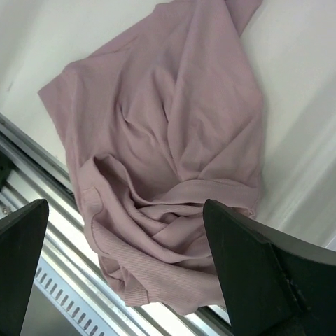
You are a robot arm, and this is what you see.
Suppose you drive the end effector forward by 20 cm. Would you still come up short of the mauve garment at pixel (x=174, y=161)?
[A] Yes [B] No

[B] No

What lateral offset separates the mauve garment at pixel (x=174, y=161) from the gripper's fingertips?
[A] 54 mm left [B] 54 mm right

[B] 54 mm right

